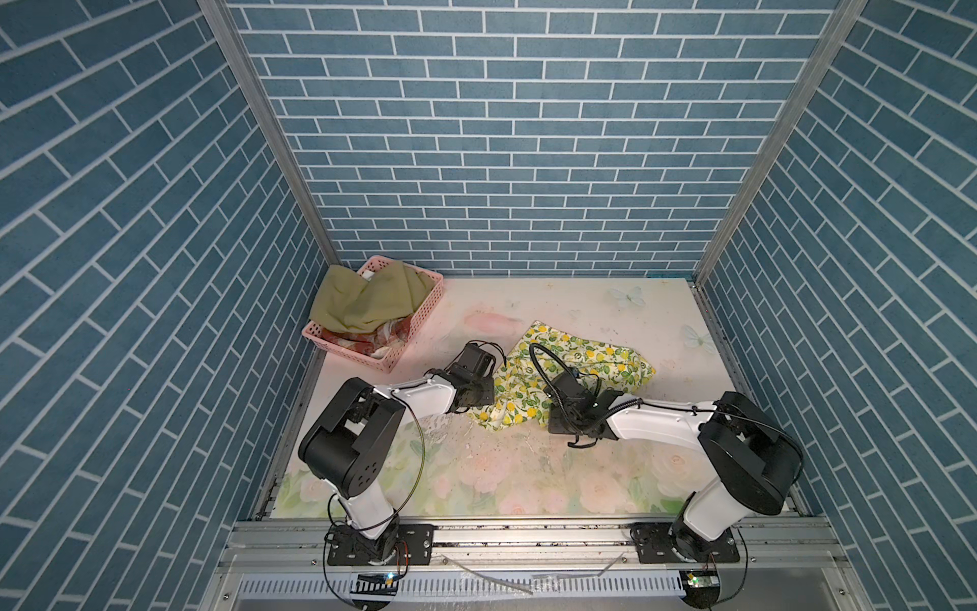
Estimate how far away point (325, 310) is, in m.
1.020
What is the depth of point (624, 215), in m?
1.101
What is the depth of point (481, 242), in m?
1.172
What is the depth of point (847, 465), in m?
0.735
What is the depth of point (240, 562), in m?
0.738
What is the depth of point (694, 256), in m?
1.217
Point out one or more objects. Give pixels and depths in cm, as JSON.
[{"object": "red patterned skirt", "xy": [391, 333], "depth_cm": 93.0}, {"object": "aluminium base rail", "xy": [474, 567], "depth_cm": 72.9}, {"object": "olive green skirt", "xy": [343, 301], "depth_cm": 108.2}]
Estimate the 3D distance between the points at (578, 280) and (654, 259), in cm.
25.5
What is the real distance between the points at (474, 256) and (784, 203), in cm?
84.2
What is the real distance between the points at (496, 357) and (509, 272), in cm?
53.3
